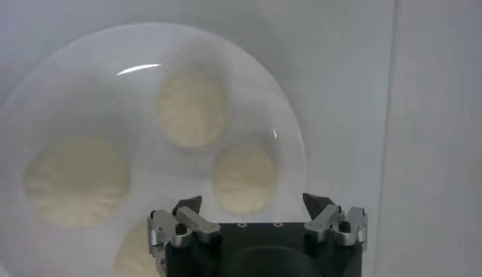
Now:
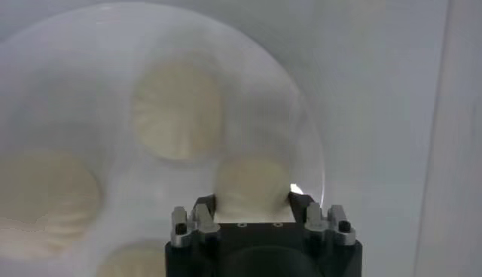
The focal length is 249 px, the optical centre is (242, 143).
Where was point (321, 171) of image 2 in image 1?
[302, 159]
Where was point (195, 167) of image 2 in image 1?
[202, 155]
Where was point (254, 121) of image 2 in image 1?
[249, 118]
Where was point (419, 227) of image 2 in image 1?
[378, 208]
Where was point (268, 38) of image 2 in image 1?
[259, 52]
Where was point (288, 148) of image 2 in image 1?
[276, 140]
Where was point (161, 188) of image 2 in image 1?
[174, 172]
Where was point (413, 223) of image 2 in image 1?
[374, 204]
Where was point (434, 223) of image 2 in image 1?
[389, 204]
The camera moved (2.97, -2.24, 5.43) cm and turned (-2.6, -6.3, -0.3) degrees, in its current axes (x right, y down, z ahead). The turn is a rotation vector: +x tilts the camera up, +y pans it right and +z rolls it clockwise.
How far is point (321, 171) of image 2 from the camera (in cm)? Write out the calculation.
In image 1: (302, 159)
Lens distortion: small
Corrected for the turn = (302, 159) rotated by (2.6, 6.3, 0.3) degrees = (332, 148)
Shift in y = 148 - 171 = -23 px
Pixels from centre = 148 - 143 = 5 px
Depth = (focal length · move down - pixels from centre · move ahead) / shift = (249 · (-2.24) - 5 · 5.43) / (-23) = (-557.76 - 27.15) / (-23) = -584.91 / (-23) = 25.4 cm
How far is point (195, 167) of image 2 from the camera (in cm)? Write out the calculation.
In image 1: (202, 155)
Lens distortion: small
Corrected for the turn = (202, 155) rotated by (2.6, 6.3, 0.3) degrees = (230, 143)
Shift in x = 230 - 195 = 35 px
Pixels from centre = 230 - 242 = -12 px
Depth = (focal length · move right - pixels from centre · move ahead) / shift = (249 · 2.97 - (-12) · 5.43) / 35 = (739.53 - (-65.16)) / 35 = 804.69 / 35 = 23.0 cm
